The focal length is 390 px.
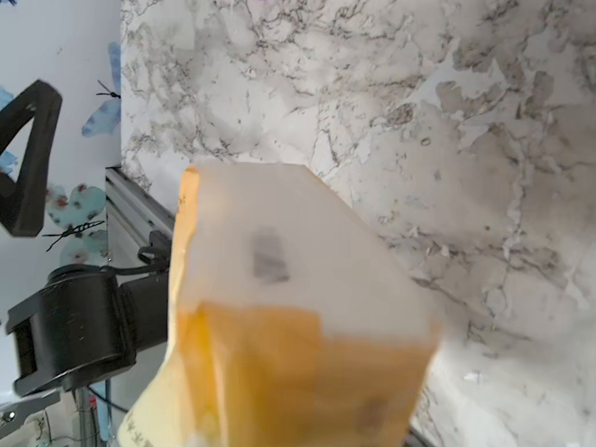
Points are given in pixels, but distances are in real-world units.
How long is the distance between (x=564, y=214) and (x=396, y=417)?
0.425 ft

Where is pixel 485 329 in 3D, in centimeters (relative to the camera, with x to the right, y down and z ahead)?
(8.5, 4.4, 18.8)

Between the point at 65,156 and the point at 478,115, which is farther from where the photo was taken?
the point at 65,156

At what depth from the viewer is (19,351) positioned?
1.002 ft

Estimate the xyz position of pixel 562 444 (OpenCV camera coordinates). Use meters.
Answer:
(0.107, 0.082, 0.173)

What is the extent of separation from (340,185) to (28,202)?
173 mm

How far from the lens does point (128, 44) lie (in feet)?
1.517

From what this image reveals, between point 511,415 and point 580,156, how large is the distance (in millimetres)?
109

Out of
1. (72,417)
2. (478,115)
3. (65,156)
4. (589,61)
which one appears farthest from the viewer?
(72,417)

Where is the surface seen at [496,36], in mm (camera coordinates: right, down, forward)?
(83, -74, 160)

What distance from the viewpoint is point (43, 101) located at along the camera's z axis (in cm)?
19.4

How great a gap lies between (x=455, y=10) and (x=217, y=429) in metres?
0.181

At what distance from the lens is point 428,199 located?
19.6 cm

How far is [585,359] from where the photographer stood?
16.1cm

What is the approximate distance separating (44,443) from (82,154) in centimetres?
86.9

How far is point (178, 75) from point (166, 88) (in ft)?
0.102

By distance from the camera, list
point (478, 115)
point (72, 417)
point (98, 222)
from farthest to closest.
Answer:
point (72, 417)
point (98, 222)
point (478, 115)

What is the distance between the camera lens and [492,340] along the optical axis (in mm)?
186

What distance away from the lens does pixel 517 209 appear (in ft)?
0.550

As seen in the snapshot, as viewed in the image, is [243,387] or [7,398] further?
[7,398]

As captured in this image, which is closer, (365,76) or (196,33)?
(365,76)

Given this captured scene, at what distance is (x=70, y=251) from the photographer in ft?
1.974

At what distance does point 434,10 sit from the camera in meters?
0.176
